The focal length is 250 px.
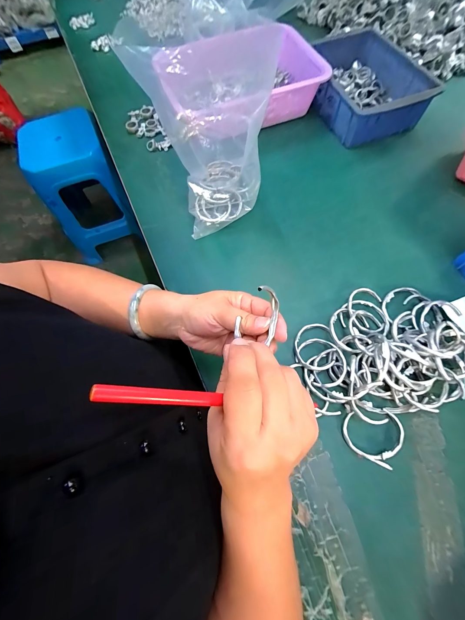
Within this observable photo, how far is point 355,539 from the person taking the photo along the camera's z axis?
0.27 meters

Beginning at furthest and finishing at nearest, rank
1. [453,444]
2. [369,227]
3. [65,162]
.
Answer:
[65,162], [369,227], [453,444]

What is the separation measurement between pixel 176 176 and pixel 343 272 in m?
0.35

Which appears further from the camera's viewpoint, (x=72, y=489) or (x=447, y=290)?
(x=447, y=290)

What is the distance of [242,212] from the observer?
1.343 feet

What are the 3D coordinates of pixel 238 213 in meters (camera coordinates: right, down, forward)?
(0.011, -0.160, 0.415)

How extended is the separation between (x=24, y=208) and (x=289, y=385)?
176.5 centimetres

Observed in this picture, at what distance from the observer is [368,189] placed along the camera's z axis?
452 mm

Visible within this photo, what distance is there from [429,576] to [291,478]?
15.6 cm

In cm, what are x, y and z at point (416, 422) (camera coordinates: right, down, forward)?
(22.7, 13.8, 30.6)

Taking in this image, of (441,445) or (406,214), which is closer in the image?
(441,445)

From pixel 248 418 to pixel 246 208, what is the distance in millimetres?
345

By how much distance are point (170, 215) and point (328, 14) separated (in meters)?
0.71

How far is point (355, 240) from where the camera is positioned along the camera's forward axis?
41.3 centimetres

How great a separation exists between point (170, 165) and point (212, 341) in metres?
0.40

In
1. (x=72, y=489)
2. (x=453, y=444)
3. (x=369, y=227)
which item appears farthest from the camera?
(x=369, y=227)

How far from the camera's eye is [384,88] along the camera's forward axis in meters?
0.54

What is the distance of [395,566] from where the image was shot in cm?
25.9

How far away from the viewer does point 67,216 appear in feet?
3.42

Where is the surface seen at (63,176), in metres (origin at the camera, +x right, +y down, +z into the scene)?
(-0.607, -0.485, 0.919)

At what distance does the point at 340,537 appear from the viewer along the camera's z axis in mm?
269

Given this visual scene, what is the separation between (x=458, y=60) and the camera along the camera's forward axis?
540mm

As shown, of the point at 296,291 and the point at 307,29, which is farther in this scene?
the point at 307,29
